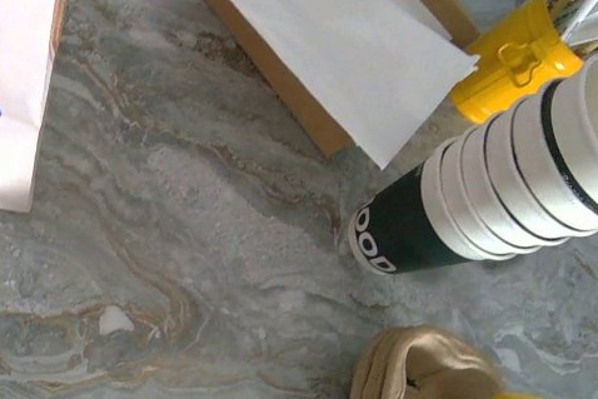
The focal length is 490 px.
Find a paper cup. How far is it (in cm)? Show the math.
Pixel: (587, 113)
Edges: (585, 65), (585, 203)
Size in the image = 203 - 65 = 138 px
True size ≈ 6.9 cm
Distance from the camera = focal length · true size / size in the image = 490 · 6.9 / 138 = 24.5 cm
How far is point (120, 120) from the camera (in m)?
0.351
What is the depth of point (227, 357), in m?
0.335
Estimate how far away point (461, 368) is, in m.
0.332
